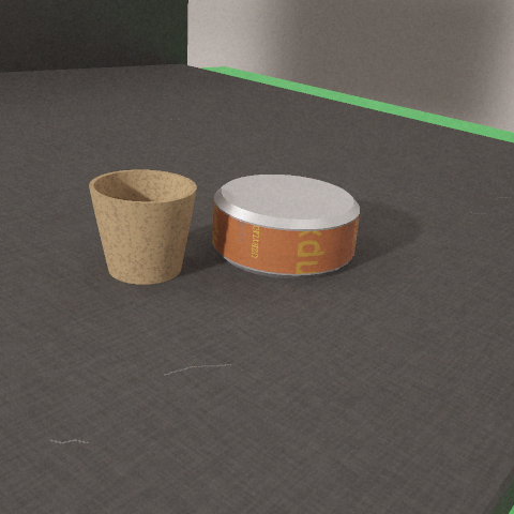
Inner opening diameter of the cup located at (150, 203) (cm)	5 cm
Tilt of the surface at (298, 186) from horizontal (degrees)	0°
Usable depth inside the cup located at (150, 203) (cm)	4 cm
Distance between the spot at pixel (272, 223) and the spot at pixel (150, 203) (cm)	6 cm
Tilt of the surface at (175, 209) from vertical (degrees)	8°
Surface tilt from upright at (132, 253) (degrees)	9°
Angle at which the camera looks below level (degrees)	25°
